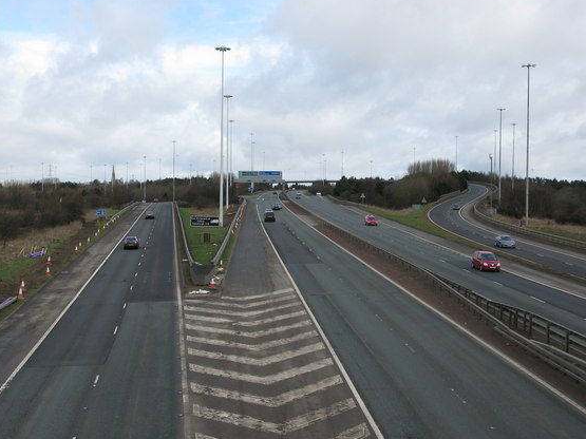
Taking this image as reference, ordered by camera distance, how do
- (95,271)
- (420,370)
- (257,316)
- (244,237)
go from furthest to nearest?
(244,237) → (95,271) → (257,316) → (420,370)

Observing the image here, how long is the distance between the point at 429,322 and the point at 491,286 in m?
11.3

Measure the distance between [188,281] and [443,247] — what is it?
95.7 feet

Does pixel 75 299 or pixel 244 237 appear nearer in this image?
pixel 75 299

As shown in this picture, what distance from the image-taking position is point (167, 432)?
13946 mm

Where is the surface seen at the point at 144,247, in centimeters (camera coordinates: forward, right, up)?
(5453, -1440, -272)

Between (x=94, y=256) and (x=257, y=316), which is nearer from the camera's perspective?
(x=257, y=316)

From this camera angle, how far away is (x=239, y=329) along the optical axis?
80.0 feet

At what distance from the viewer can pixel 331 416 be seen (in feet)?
49.4

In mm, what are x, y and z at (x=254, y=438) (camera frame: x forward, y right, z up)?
(13661, -920, -5294)

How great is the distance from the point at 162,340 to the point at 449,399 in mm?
11737

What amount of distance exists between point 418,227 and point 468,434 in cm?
6099

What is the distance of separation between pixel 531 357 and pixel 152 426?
13.3 metres

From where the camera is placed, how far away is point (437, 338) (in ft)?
74.9

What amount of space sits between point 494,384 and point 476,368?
1.53 m

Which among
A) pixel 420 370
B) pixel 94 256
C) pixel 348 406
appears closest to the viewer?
pixel 348 406

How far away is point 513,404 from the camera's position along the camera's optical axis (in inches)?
617

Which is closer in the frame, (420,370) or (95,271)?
(420,370)

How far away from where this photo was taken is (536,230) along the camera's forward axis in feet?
208

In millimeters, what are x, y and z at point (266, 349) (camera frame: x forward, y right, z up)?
(21349, -998, -4922)

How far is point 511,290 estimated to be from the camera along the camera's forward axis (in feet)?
110

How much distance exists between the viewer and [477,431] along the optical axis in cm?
1393

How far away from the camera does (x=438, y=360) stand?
1984 centimetres
